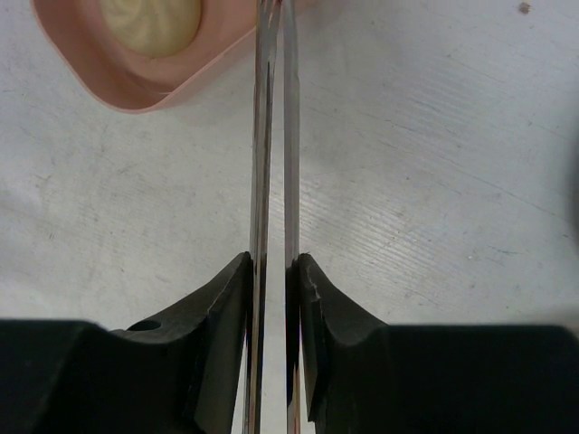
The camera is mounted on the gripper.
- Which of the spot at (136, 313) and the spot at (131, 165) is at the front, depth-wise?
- The spot at (131, 165) is in front.
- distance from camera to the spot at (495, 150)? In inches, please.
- Looks like 8.9in.
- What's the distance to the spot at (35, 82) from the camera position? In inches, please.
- About 10.0in from the camera.
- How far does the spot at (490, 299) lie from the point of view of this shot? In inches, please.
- The spot at (490, 299) sits about 10.4in away.
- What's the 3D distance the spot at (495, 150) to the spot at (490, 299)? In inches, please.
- Best guess: 4.4in.
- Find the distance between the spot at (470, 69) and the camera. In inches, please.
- I'd say 8.4in.
